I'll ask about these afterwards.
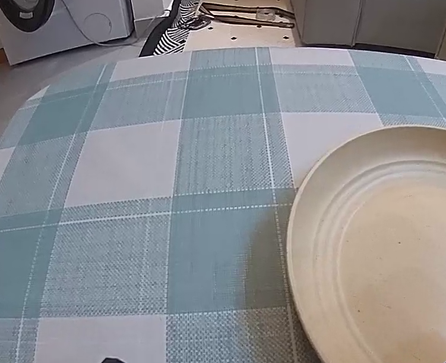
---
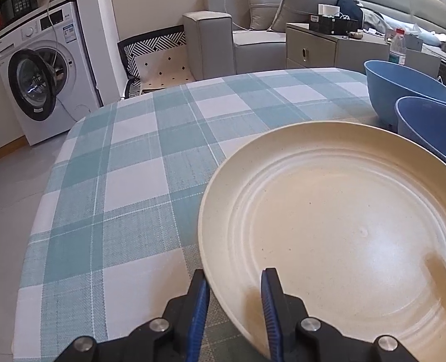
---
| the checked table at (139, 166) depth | 30.8 cm |
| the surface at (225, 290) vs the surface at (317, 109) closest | The surface at (225, 290) |
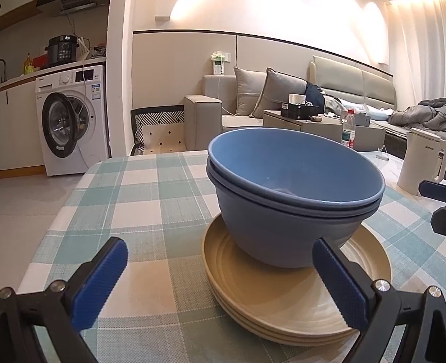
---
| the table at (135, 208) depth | 33.3 cm |
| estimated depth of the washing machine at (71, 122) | 113.7 cm |
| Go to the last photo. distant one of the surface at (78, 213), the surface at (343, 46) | The surface at (343, 46) |
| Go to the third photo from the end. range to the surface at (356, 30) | 113.5 cm |
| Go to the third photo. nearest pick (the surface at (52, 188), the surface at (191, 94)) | The surface at (52, 188) |
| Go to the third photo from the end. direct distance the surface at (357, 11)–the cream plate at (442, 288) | 116.2 cm |
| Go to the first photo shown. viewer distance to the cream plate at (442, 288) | 16.0 cm |
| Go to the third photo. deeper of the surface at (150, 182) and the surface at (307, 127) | The surface at (307, 127) |
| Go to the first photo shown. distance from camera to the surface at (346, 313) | 15.7 cm |
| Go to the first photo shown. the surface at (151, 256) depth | 19.3 cm |
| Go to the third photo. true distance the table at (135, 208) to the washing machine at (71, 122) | 123.4 cm |
